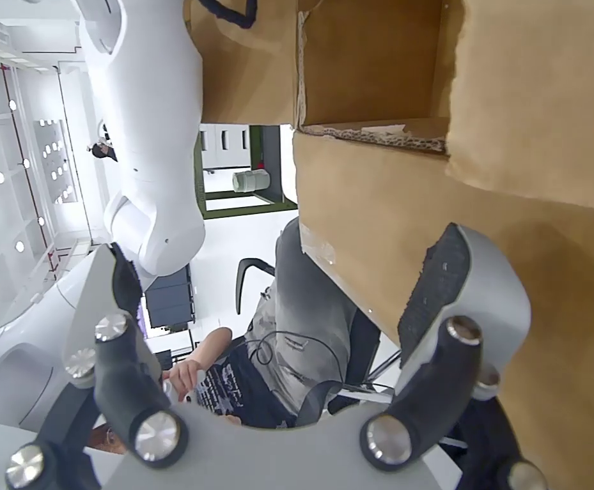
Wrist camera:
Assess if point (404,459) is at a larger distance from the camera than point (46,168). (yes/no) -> No
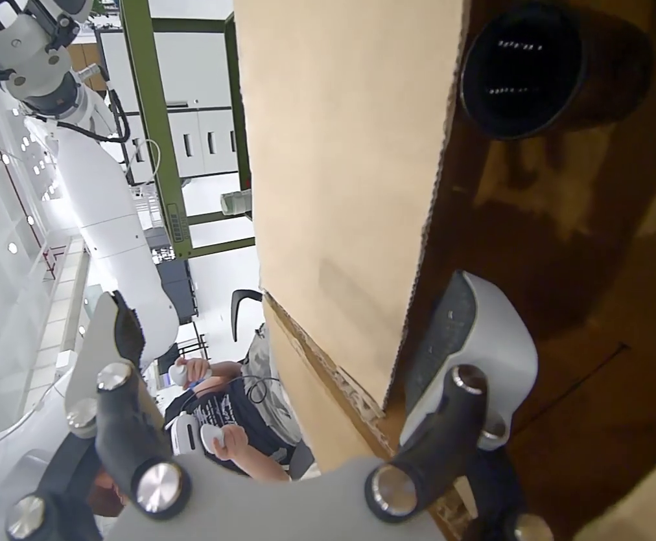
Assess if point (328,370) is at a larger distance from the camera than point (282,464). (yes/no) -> No
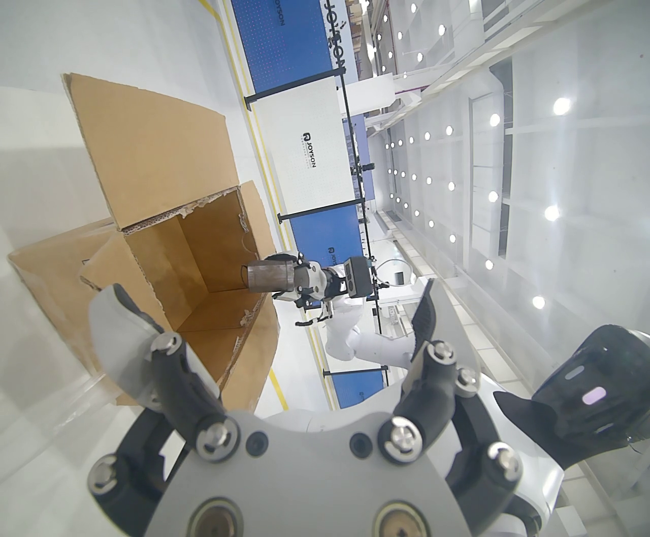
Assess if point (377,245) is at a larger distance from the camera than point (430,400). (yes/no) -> Yes
